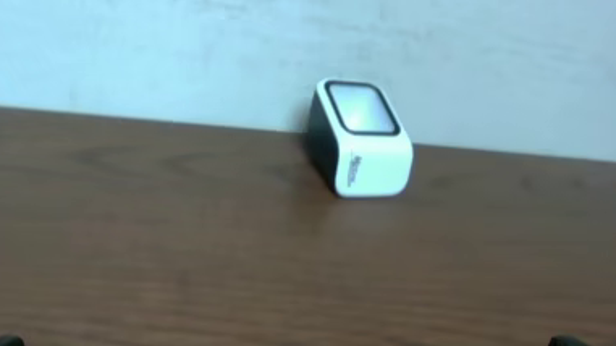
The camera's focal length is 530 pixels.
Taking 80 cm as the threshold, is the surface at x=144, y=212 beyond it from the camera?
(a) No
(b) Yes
a
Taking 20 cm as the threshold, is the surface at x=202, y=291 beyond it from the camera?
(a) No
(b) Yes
b
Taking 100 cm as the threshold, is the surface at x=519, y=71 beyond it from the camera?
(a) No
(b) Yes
a
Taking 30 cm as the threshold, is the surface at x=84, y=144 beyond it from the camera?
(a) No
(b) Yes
b
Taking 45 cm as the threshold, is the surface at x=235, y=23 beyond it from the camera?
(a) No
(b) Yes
b
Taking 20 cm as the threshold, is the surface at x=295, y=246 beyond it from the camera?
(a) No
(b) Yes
b
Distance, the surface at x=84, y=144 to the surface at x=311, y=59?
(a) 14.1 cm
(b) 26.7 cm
b
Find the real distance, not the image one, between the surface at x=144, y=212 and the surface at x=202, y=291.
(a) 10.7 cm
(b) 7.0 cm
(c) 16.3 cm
a
